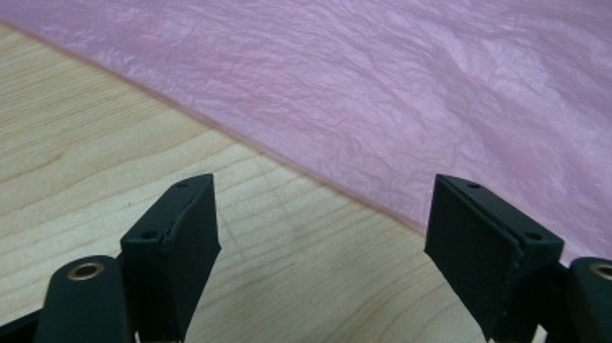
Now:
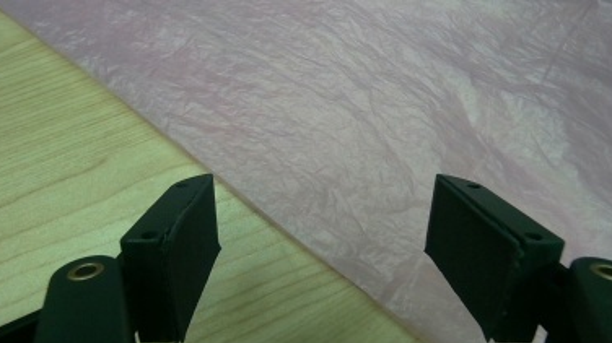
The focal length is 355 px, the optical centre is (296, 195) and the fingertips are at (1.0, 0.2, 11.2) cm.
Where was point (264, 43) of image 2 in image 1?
[265, 23]
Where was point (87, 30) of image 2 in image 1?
[94, 29]
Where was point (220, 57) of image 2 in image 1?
[227, 40]
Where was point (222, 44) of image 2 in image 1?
[226, 29]
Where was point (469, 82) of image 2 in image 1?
[453, 35]
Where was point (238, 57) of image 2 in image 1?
[243, 38]
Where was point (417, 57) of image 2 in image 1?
[403, 20]
